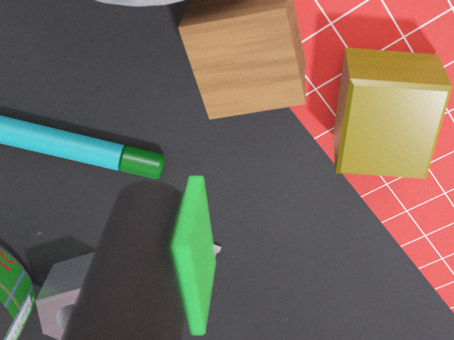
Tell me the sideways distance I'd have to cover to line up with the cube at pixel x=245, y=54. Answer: 2.3 cm to the left
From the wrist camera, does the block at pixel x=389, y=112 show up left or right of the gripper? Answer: Right
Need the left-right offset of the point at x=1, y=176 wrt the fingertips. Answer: 12.3 cm to the left
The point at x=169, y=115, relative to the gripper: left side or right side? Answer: Left
